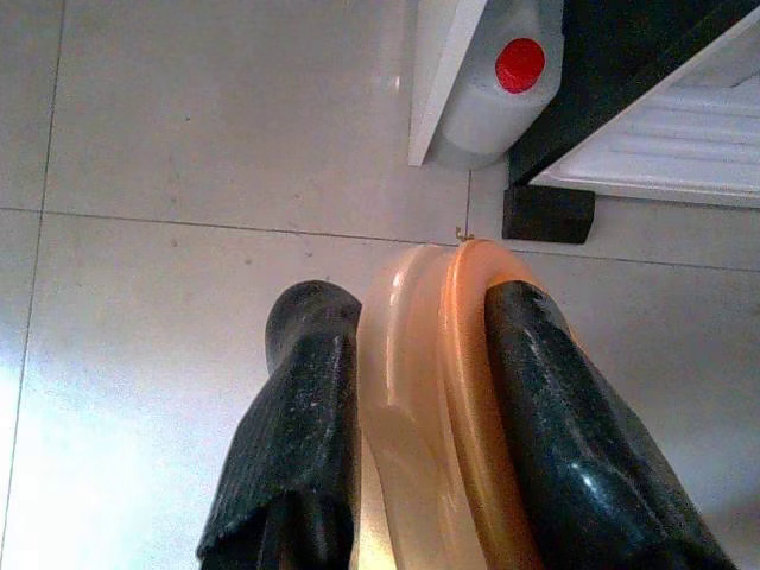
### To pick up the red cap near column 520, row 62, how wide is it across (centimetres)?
Just about 4.2 cm.

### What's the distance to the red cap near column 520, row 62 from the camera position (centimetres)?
About 46.0 cm.

